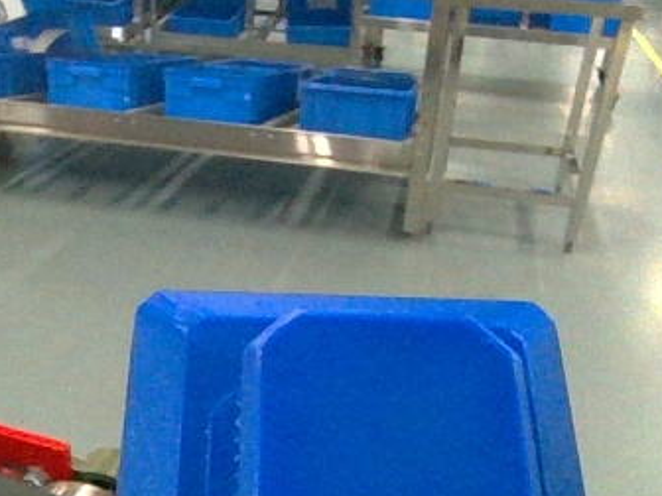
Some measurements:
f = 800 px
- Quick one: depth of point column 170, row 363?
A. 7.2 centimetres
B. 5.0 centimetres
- A
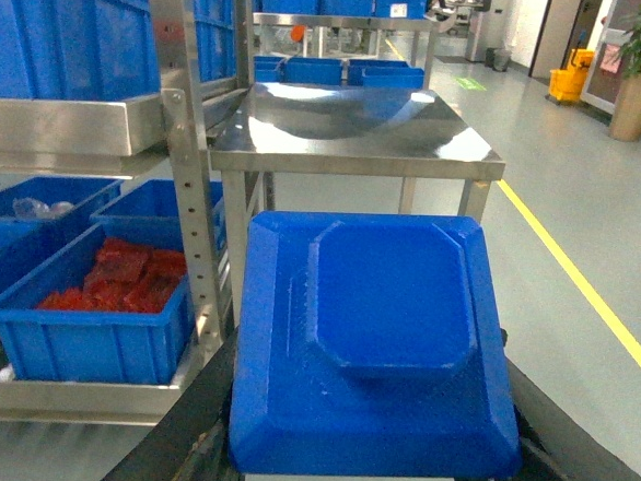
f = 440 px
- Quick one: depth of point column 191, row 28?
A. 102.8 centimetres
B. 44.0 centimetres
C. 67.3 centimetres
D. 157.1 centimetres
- C
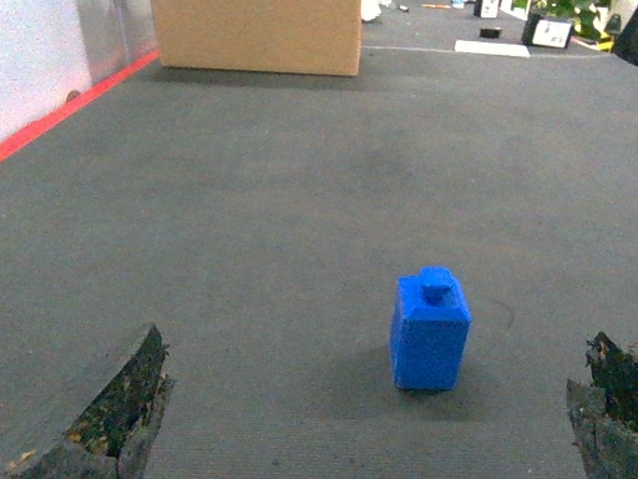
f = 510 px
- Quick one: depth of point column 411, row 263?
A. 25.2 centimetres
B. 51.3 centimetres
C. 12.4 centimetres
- B
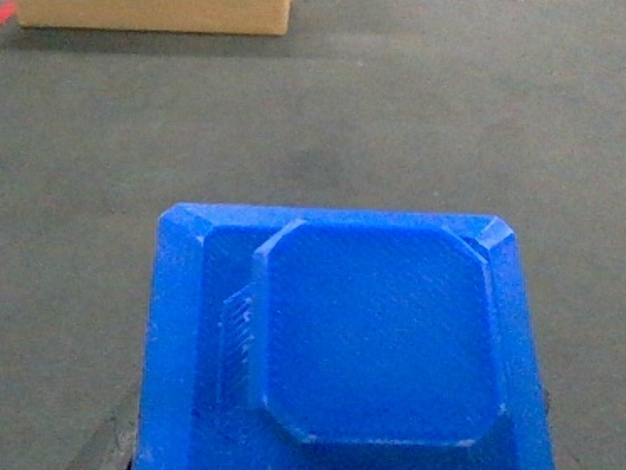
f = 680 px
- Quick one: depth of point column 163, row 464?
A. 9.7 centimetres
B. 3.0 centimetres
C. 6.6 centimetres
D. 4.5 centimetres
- C
